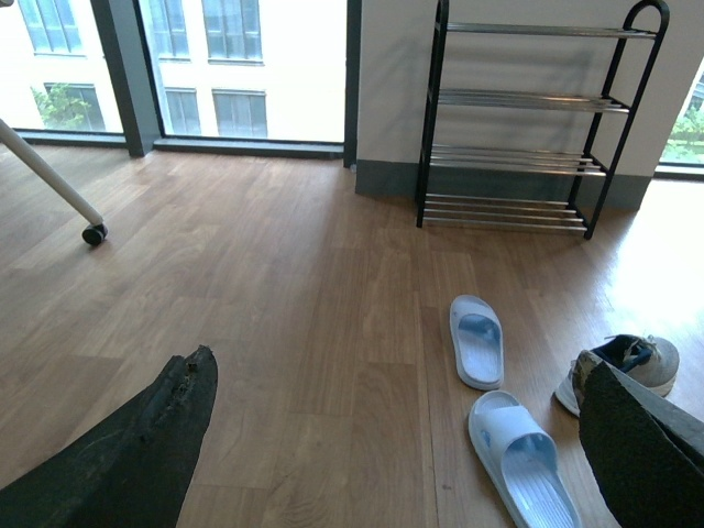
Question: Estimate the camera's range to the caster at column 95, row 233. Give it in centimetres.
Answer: 121.7 centimetres.

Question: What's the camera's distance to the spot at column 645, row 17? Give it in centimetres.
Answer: 109.3 centimetres.

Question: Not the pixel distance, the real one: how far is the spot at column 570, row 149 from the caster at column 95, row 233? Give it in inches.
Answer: 55.8 inches.

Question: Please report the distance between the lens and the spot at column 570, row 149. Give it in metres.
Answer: 1.337 metres.

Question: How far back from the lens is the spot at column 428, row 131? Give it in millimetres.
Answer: 1140 millimetres.

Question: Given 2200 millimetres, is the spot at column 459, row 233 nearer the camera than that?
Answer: Yes.

